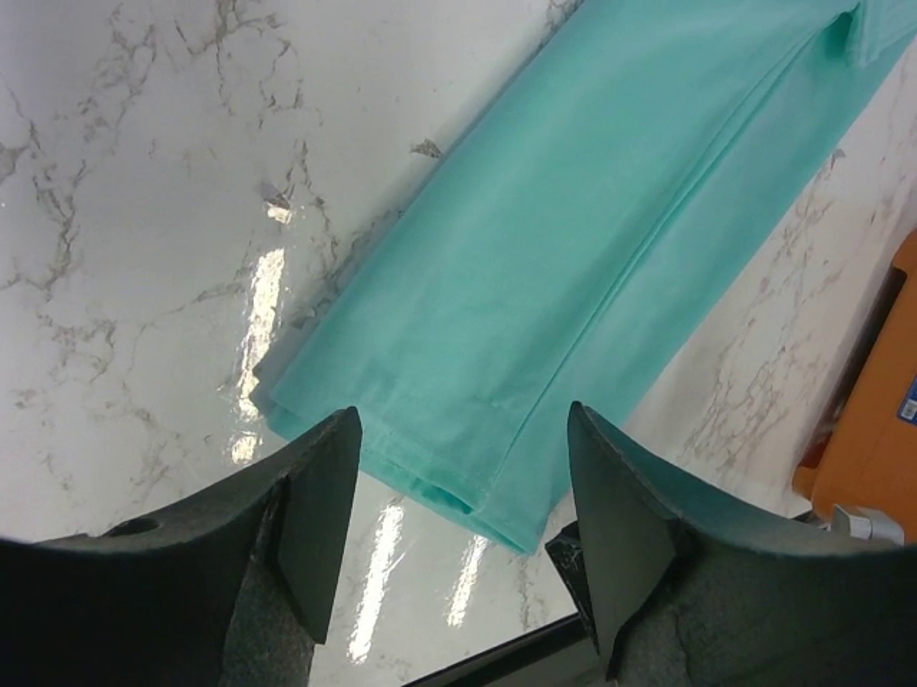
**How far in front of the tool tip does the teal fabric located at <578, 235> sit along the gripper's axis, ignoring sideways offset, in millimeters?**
143 mm along the approach axis.

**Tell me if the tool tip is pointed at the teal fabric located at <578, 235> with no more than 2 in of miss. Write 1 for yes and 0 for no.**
0

